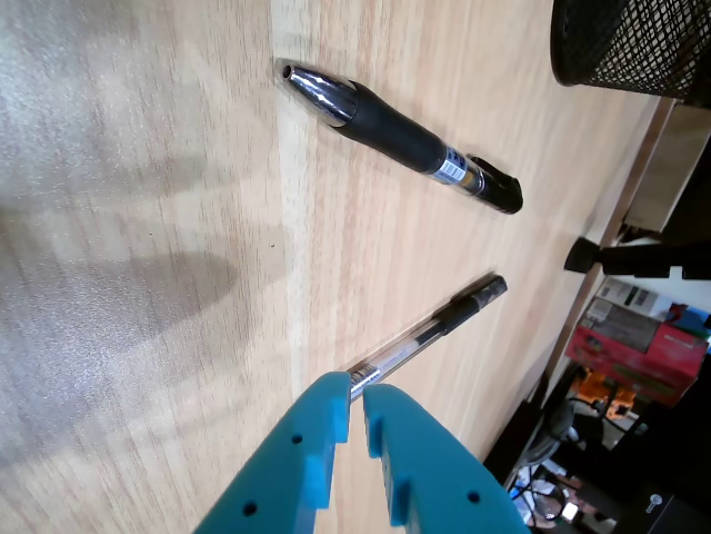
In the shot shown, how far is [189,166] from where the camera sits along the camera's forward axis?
9.9 centimetres

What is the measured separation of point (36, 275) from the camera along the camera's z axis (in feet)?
0.285

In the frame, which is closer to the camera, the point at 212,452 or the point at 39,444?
the point at 39,444

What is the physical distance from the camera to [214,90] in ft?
0.314

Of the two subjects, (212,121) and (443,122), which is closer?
(212,121)

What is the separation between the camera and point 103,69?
8.0 cm

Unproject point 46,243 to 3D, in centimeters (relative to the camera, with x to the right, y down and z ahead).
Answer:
(-6.1, -1.1, 8.5)

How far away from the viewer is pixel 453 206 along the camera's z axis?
7.75 inches

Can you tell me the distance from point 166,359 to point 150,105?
7.1 centimetres

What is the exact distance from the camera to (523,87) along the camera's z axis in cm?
19.7

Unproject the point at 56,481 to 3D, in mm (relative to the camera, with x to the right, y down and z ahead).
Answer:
(-77, 54, 111)

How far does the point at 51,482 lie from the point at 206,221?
86 millimetres

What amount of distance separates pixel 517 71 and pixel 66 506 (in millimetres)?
251

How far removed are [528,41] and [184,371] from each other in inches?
8.27

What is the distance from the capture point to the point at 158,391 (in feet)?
0.398

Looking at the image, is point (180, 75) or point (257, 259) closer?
point (180, 75)

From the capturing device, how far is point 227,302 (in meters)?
0.124
